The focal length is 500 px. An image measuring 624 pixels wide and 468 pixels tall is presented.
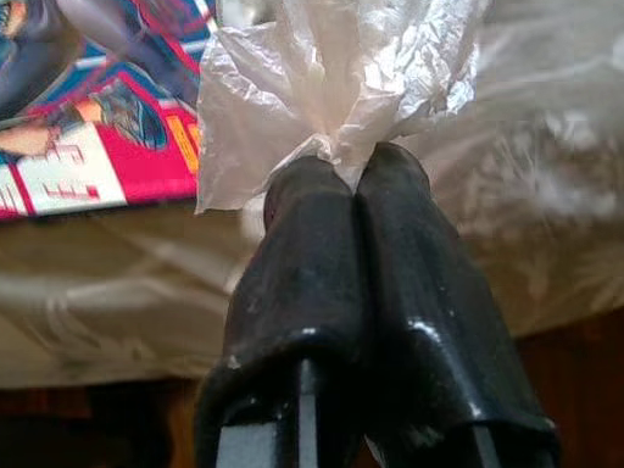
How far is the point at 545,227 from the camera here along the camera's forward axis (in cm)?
28.3

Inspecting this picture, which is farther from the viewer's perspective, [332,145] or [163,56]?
[163,56]

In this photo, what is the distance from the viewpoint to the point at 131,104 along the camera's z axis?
0.824ft

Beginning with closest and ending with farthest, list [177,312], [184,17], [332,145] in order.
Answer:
[332,145], [184,17], [177,312]

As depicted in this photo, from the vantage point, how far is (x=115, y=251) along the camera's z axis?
11.09 inches

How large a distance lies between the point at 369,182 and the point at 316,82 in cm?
3.4

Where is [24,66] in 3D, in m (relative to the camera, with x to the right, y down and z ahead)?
(-0.146, -0.086, 0.253)

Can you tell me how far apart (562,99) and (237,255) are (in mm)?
203

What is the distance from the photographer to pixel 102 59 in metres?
0.251

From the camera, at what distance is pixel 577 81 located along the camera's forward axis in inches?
10.03

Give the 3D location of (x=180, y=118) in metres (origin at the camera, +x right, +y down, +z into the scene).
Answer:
(-0.067, -0.058, 0.250)

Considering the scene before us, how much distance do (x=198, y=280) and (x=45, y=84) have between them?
131 mm

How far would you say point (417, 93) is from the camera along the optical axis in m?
0.091

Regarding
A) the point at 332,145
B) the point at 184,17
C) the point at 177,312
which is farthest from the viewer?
the point at 177,312

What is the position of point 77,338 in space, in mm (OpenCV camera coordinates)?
(-145, 65, 313)

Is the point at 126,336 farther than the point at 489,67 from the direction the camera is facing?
Yes

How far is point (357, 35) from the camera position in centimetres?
9.4

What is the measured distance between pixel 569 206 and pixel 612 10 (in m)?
0.110

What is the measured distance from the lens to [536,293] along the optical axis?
301 millimetres

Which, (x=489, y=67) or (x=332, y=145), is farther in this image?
(x=489, y=67)

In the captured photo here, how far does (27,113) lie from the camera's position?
9.99 inches

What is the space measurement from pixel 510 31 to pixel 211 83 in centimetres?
21.1

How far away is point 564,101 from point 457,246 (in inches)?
9.40
